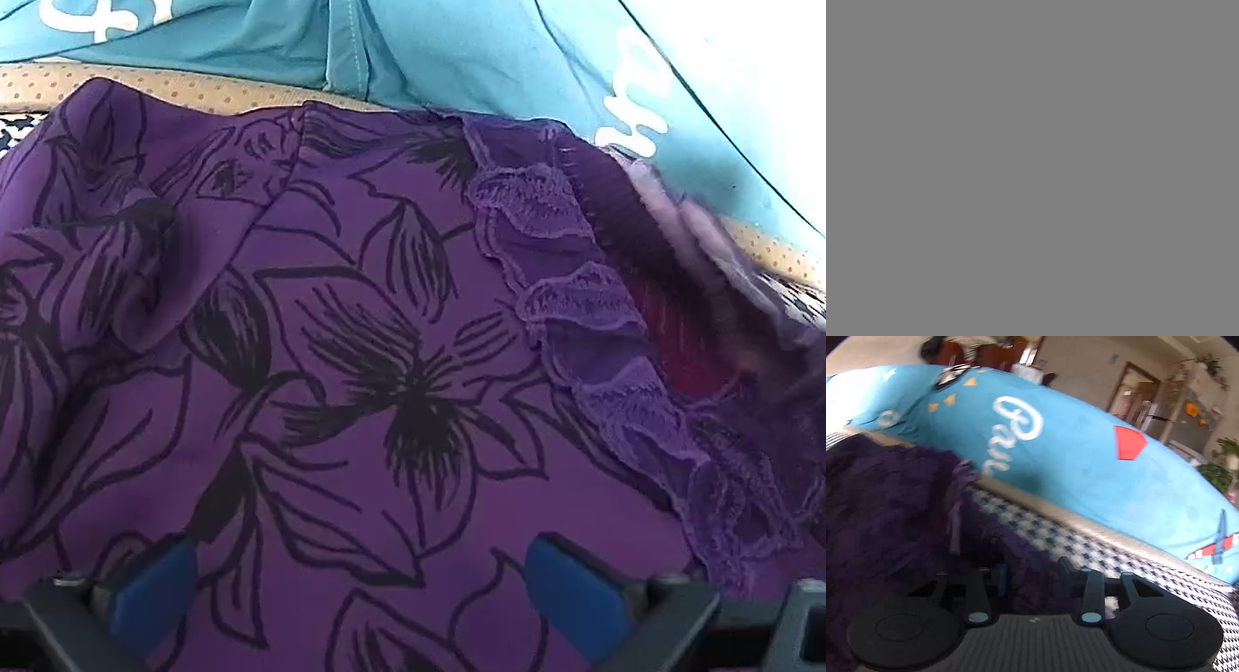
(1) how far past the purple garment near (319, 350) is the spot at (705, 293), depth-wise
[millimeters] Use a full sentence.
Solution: The depth of the spot at (705, 293) exceeds that of the purple garment near (319, 350) by 68 mm.
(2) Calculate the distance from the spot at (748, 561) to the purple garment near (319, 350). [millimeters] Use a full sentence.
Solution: The Euclidean distance from the spot at (748, 561) to the purple garment near (319, 350) measures 160 mm.
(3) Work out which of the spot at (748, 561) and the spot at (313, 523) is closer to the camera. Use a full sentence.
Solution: Weighing the spot at (748, 561) against the spot at (313, 523) for camera distance, the nearer is the spot at (313, 523).
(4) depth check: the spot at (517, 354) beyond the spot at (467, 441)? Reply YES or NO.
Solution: YES
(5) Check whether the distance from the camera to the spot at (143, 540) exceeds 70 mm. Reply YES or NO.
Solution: YES
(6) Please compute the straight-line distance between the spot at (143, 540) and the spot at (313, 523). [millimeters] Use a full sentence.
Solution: The spot at (143, 540) and the spot at (313, 523) are 44 mm apart.
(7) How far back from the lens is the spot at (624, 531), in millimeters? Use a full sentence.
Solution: The distance between the lens and the spot at (624, 531) is 185 mm.
